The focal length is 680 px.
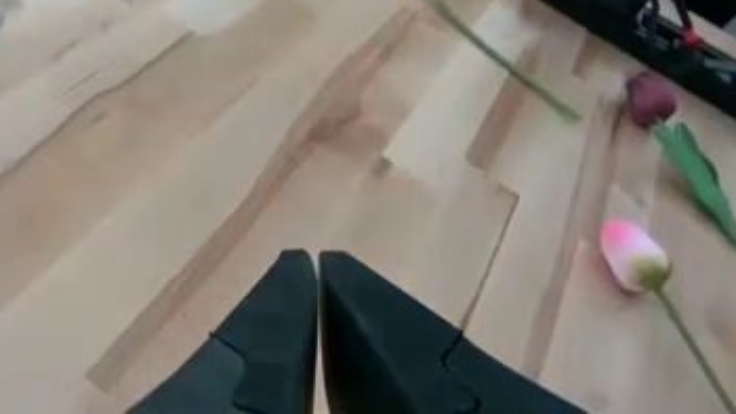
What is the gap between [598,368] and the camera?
393 millimetres

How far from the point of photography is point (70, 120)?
0.34 meters

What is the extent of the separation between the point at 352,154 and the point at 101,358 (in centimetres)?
19.9

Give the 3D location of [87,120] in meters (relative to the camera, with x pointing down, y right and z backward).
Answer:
(-0.045, -0.148, -0.340)

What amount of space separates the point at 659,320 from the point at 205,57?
1.036 ft

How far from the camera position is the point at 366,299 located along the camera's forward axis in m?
0.09

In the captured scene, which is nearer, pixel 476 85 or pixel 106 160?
pixel 106 160

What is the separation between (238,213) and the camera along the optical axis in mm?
349

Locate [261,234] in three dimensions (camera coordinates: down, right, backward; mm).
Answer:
(14, -55, -347)

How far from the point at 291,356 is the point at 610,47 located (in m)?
0.65

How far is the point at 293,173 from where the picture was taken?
1.259ft

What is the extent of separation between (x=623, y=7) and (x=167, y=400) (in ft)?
2.19

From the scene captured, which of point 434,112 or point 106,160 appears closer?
point 106,160

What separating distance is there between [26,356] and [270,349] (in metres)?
0.23

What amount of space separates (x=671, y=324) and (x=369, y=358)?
16.20 inches

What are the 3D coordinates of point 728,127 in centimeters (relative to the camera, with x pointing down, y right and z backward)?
(-7.2, 31.2, -65.0)

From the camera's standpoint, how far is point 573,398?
0.37 metres

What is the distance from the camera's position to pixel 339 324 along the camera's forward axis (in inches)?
3.46

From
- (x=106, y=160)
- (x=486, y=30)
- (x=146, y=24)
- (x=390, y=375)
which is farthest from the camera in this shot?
(x=486, y=30)

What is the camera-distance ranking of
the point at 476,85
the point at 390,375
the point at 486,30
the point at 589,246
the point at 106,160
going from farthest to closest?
1. the point at 486,30
2. the point at 476,85
3. the point at 589,246
4. the point at 106,160
5. the point at 390,375

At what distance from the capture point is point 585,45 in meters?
0.64

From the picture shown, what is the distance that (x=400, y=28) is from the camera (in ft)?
1.73

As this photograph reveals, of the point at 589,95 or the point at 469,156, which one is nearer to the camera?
the point at 469,156
